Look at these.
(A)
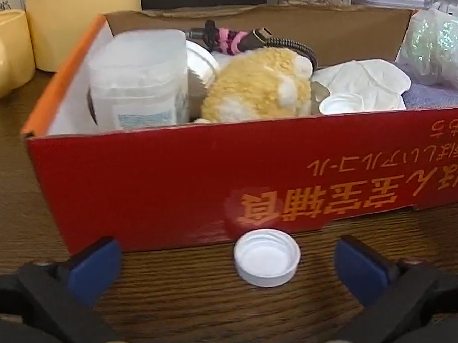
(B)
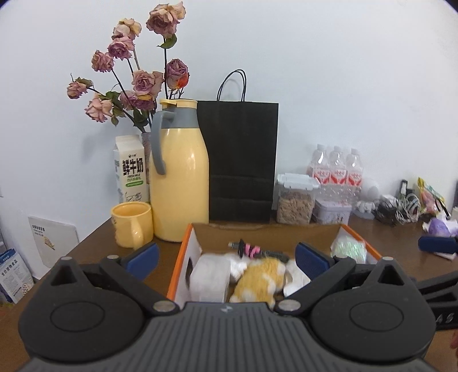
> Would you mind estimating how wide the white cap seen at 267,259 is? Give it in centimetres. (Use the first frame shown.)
3.0 cm
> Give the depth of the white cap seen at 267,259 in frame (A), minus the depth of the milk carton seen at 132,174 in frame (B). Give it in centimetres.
-35.1 cm
